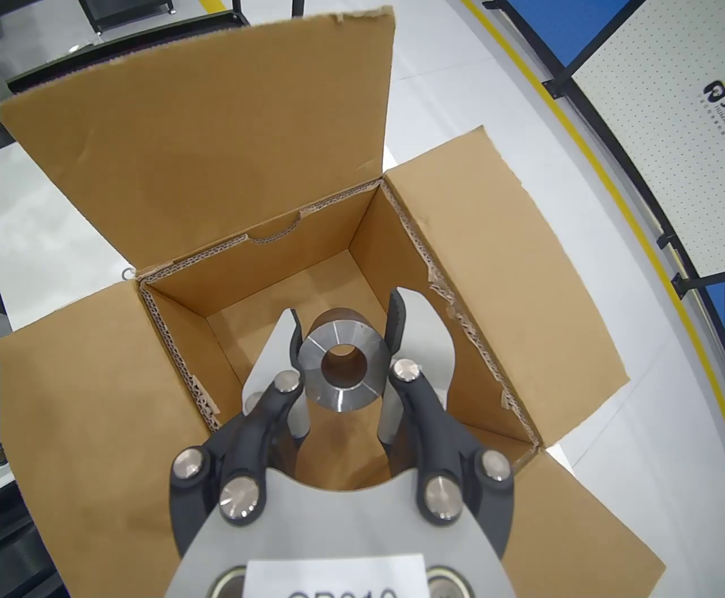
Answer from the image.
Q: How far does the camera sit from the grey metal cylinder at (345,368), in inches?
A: Somewhere near 4.8in.
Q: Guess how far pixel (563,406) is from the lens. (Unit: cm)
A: Roughly 24.8cm.
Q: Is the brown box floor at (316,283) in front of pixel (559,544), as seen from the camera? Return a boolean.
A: False
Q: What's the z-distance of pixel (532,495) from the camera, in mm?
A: 221mm from the camera.
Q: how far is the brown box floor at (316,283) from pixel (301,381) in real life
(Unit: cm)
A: Approximately 30.3cm.
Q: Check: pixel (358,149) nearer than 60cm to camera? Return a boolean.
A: True
